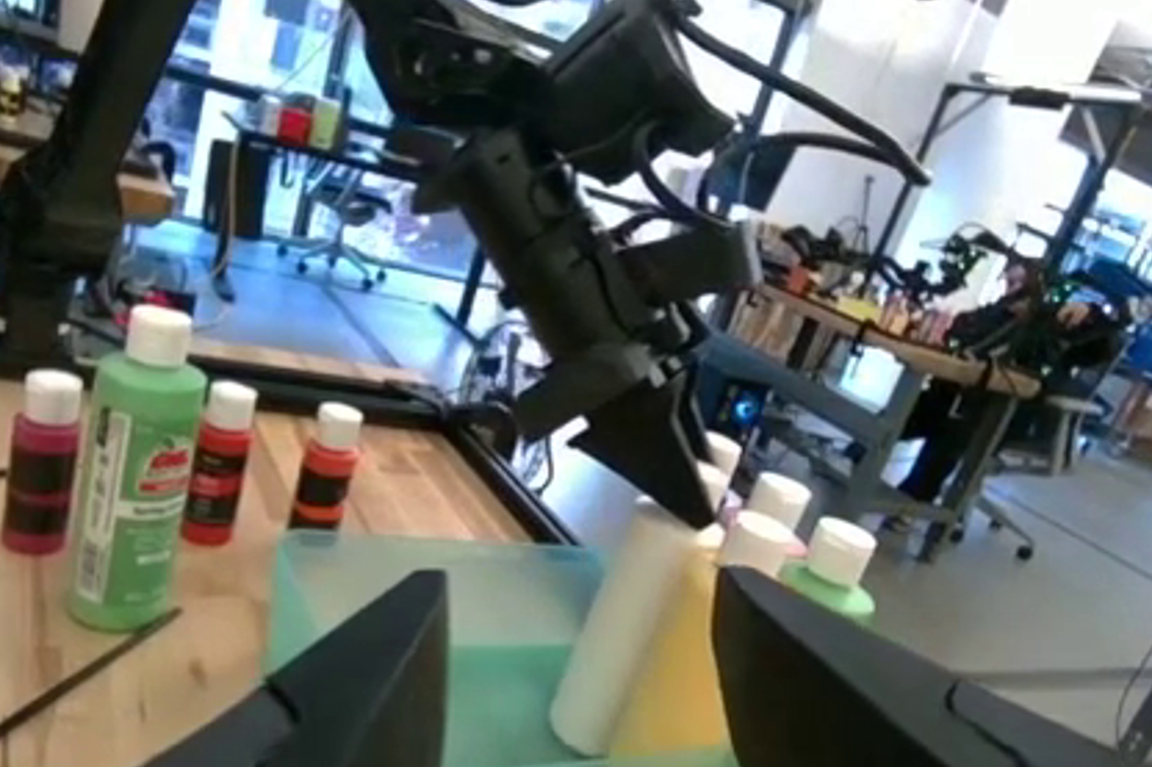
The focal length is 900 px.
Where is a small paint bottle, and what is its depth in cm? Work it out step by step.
Position in the image: (222, 449)
Edges: (205, 545), (235, 382)
Size in the image = √((235 - 205)² + (545 - 382)²) = 166 px
Physical size ≈ 10.4 cm
Distance = focal length · physical size / size in the image = 900 · 10.4 / 166 = 56.4 cm
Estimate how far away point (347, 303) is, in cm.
450.7
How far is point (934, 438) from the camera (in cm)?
350.1
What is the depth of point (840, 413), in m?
3.401
